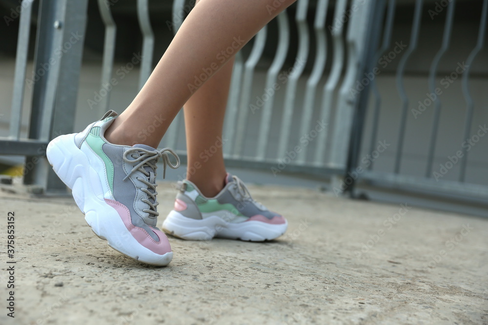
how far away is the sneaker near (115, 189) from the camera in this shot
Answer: Approximately 97.0 centimetres.
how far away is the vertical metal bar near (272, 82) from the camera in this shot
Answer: Approximately 207.8 centimetres.
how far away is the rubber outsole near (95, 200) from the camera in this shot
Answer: Approximately 96.4 centimetres.
